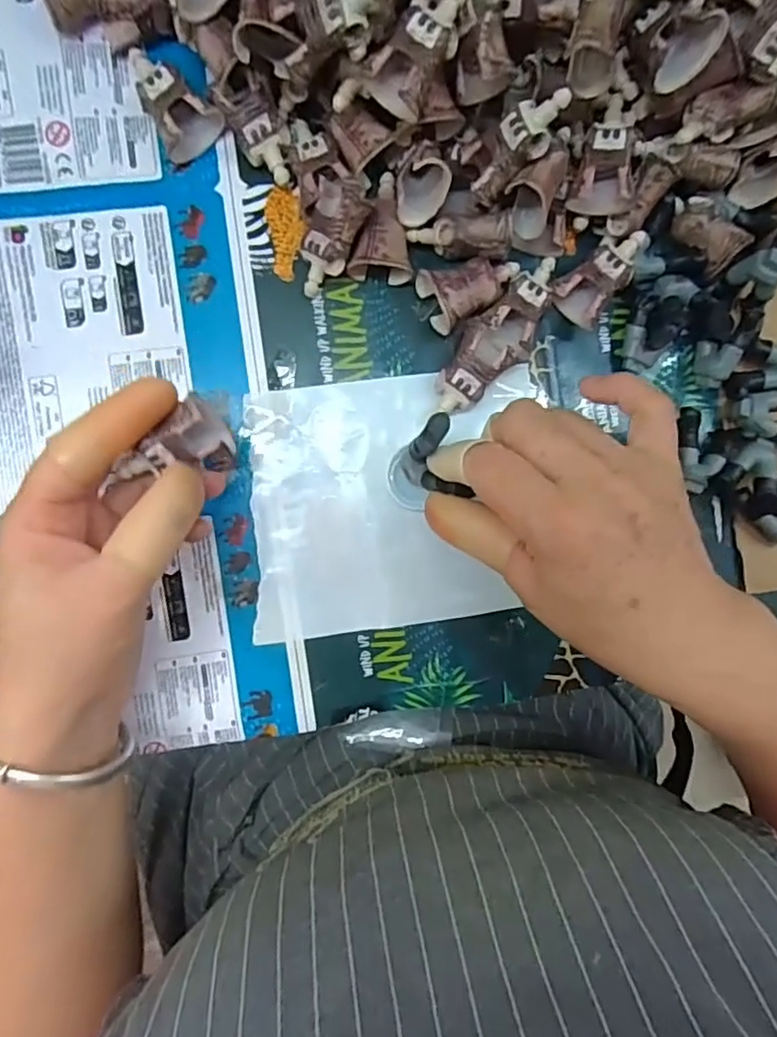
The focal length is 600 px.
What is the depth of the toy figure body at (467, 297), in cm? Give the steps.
Edges: (431, 326), (518, 264)
True size ≈ 5.1 cm
Size in the image = sqrt((518 - 431)^2 + (326 - 264)^2) = 107 px
Depth = focal length * true size / size in the image = 600 * 5.1 / 107 = 28.6 cm
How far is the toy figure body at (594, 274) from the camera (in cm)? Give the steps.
Edges: (643, 230), (569, 321)
True size ≈ 5.7 cm
Size in the image = sqrt((643 - 569)^2 + (321 - 230)^2) = 117 px
Depth = focal length * true size / size in the image = 600 * 5.7 / 117 = 29.2 cm
